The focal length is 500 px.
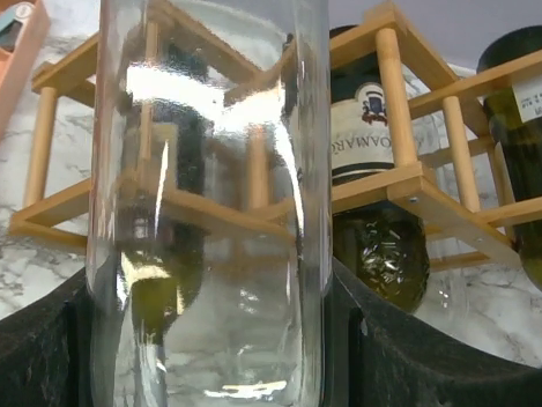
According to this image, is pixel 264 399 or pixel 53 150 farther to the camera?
pixel 53 150

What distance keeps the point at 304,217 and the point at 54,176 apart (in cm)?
44.1

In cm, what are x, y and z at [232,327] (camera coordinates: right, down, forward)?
(-0.8, 2.6, 10.5)

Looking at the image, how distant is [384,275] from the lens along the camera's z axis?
1.036 ft

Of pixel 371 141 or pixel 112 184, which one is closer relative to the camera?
pixel 112 184

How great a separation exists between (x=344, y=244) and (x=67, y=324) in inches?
9.81

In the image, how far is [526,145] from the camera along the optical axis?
37.8 cm

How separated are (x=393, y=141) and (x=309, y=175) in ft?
0.607

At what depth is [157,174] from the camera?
107mm

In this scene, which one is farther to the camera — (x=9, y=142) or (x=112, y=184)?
(x=9, y=142)

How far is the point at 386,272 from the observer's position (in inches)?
12.44

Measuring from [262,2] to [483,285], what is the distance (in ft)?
1.521

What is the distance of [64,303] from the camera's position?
3.93 inches

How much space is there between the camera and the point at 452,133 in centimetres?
38.0

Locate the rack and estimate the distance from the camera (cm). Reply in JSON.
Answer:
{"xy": [425, 186], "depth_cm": 27.3}

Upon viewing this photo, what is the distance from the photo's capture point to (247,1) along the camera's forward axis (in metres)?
0.118

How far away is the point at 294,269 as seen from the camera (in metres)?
0.113

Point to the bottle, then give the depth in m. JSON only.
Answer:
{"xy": [213, 211], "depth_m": 0.108}

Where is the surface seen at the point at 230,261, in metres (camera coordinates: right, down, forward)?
(-0.009, 0.012, 0.107)
